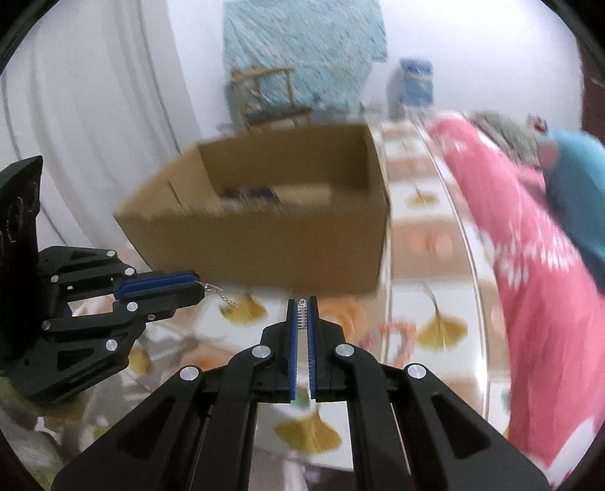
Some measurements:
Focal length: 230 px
Find the distance between the point at (222, 169) and the camera.
(A) 408 millimetres
(B) 234 millimetres
=> A
Depth check: is the table seen at (427, 242) in front of the chair seen at (265, 94) from the camera's point of view?
(A) No
(B) Yes
=> B
Estimate depth: the box seen at (265, 227).
(A) 189 millimetres
(B) 357 millimetres
=> A
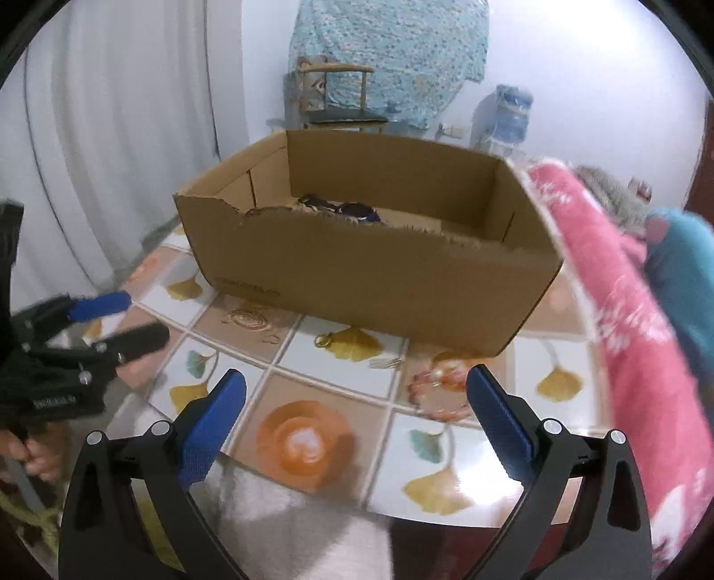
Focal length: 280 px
Find the distance between the point at (537, 107) and the camera.
(A) 1189 millimetres
(B) 381 millimetres
(C) 2101 millimetres
(D) 673 millimetres
=> A
Depth check: is the point at (499, 321) in front of the point at (304, 511) from the camera's point of view?
(A) Yes
(B) No
=> B
Estimate depth: the point at (388, 363).
(A) 1427 millimetres
(B) 234 millimetres
(C) 781 millimetres
(D) 427 millimetres
=> B
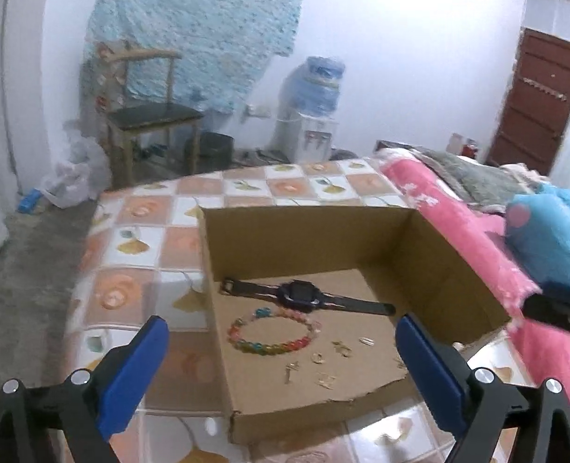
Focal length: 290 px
Find the distance between the black watch seen at (296, 295) and the camera.
(A) 1930 millimetres
(B) 614 millimetres
(C) 346 millimetres
(D) 1088 millimetres
=> C
Depth check: is the point at (410, 284) in front of the open cardboard box seen at (443, 246) from the camera's point of view?
(A) Yes
(B) No
=> B
Estimate depth: the point at (478, 306).
(A) 419 millimetres
(B) 672 millimetres
(C) 261 millimetres
(D) 1077 millimetres
=> C
